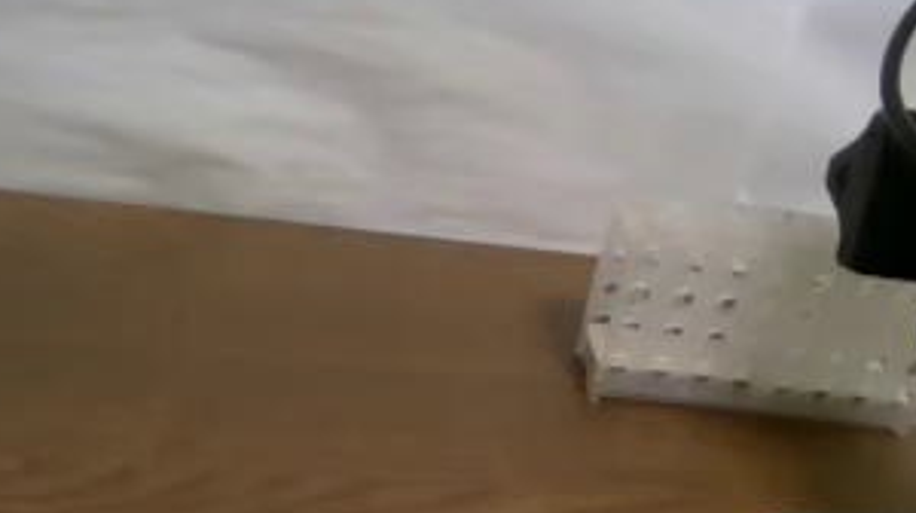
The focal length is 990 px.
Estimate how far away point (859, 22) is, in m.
0.61
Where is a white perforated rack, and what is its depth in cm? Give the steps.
Pixel: (737, 325)
Endpoints: (751, 411), (772, 208)
Span in the image = sqrt((772 - 751)^2 + (411 - 208)^2) = 204 px
Real span: about 10.7 cm
Depth = focal length * real span / span in the image = 990 * 10.7 / 204 = 51.9 cm
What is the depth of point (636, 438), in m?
0.48
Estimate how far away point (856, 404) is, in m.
0.52
